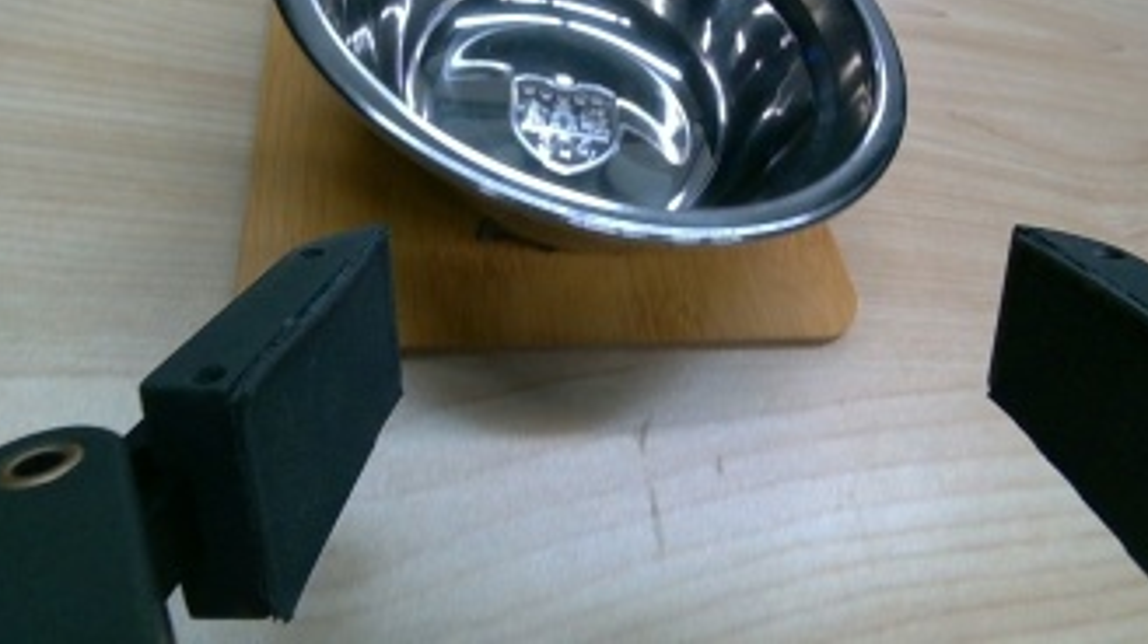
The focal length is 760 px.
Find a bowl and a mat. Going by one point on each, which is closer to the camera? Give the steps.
Bowl: at (589, 15), depth ≈ 20.8 cm
Mat: at (624, 295), depth ≈ 17.0 cm
Compare the depths: 17.0 < 20.8
Closer to the camera: mat
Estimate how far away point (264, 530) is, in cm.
6.4
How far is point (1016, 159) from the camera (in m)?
0.255
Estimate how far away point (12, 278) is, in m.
0.135
